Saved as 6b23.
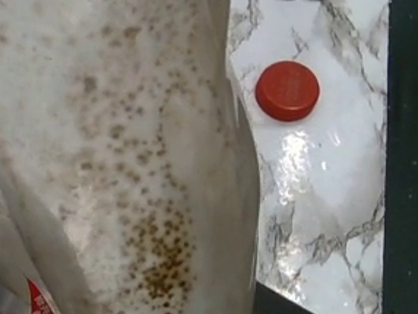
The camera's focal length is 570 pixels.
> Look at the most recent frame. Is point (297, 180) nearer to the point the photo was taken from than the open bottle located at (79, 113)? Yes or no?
No.
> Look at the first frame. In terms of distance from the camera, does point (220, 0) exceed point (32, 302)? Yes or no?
No.
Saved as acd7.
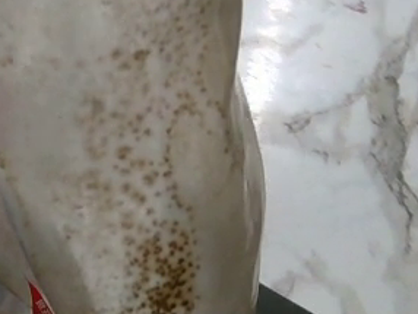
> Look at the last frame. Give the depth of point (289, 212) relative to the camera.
~295 millimetres.
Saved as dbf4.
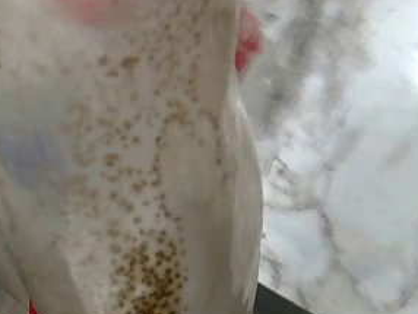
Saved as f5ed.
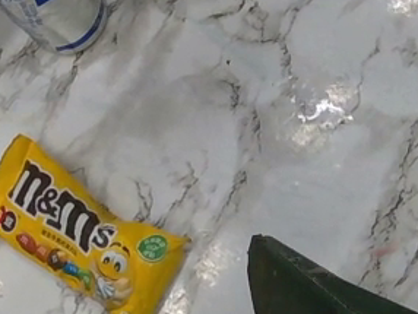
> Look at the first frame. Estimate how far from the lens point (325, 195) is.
~369 millimetres.
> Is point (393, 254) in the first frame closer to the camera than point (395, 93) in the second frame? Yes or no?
No.
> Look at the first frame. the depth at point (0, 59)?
~59 millimetres.
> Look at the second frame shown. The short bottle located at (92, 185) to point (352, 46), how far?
~272 millimetres.
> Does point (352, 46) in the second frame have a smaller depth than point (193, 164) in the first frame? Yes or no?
No.
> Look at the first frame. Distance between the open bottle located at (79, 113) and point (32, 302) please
~45 millimetres.
